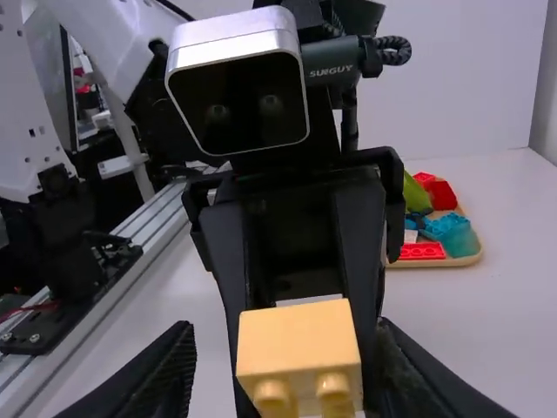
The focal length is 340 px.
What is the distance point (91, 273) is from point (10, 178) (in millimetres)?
152

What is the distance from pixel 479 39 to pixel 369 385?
2.414ft

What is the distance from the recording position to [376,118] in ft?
2.396

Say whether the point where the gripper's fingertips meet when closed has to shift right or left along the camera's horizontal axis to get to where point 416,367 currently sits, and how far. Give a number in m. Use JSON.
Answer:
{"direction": "right", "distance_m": 0.026}

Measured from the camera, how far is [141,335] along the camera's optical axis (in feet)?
1.368

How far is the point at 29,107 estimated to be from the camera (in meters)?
0.331

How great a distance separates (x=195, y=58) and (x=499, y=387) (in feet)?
1.110

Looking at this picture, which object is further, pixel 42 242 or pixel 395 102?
pixel 395 102

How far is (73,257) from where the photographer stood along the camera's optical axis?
1.349 feet

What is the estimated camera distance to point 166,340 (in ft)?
0.257

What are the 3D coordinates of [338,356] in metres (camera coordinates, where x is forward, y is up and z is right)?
(0.078, -0.033, 0.014)

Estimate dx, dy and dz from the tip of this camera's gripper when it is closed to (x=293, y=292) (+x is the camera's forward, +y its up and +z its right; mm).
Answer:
(79, -5, 6)

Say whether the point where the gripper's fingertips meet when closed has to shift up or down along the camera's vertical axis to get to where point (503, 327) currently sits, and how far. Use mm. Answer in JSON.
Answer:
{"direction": "down", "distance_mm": 79}

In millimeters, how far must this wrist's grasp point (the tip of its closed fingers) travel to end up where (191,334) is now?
25

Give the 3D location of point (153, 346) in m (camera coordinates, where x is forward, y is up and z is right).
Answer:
(0.076, -0.030, -0.028)

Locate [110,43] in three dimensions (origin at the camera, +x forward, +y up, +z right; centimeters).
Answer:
(21.8, 10.9, -10.9)

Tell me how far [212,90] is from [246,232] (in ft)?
0.179

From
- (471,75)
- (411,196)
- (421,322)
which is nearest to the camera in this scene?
(421,322)

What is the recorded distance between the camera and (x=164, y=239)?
600 mm

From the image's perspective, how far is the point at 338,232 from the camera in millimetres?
126

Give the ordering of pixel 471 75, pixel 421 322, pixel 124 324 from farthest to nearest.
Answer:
pixel 471 75 → pixel 124 324 → pixel 421 322

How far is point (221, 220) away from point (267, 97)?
0.178 feet

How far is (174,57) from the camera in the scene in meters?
0.100

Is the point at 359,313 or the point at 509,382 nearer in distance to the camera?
the point at 359,313

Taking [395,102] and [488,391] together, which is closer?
[488,391]

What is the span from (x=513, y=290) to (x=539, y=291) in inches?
0.93

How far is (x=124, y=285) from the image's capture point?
488mm
